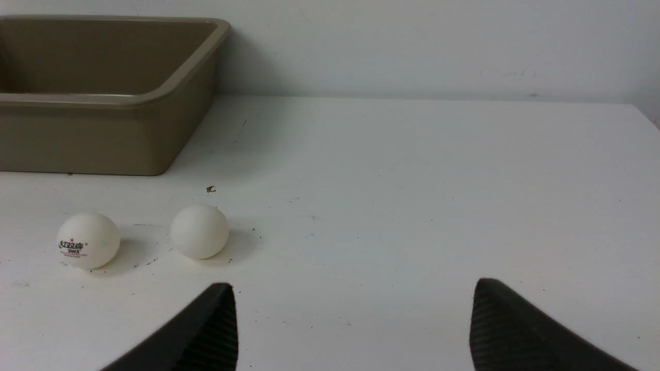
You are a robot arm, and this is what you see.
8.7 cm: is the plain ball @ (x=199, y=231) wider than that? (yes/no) No
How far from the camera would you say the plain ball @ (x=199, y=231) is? 33.1 cm
